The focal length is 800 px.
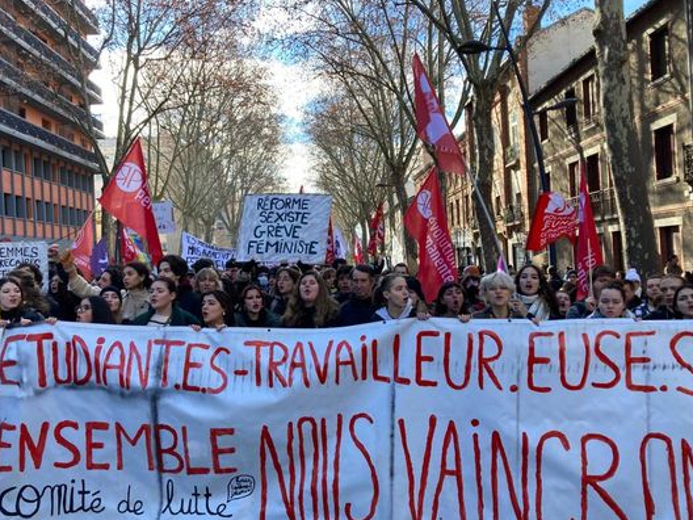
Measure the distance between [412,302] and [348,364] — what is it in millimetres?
1932

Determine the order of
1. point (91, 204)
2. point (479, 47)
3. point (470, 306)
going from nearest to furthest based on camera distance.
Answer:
point (470, 306)
point (479, 47)
point (91, 204)

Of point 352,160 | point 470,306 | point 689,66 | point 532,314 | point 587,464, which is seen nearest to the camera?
point 587,464

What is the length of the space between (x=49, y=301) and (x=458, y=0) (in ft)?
38.9

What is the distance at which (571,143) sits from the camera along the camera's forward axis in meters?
32.8

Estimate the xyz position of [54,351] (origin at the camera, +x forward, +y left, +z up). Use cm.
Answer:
(475, 173, -54)

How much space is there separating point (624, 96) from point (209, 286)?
8.08 m

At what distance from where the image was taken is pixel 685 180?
74.4 ft

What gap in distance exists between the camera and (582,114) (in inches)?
1238

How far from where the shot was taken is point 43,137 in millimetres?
45759

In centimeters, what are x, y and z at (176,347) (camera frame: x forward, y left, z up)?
(473, 100, -52)

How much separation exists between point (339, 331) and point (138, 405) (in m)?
1.25

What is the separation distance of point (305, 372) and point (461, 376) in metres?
0.89

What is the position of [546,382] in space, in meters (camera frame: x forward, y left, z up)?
(4.49, -1.11, -0.68)

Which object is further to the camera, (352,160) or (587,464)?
(352,160)

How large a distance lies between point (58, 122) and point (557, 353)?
5079cm

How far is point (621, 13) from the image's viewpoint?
40.5 ft

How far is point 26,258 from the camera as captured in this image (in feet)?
35.2

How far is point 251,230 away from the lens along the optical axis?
36.0 ft

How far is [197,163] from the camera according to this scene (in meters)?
39.3

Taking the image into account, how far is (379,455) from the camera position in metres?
4.46

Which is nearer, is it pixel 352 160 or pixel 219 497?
pixel 219 497

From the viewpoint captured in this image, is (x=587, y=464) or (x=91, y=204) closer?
(x=587, y=464)
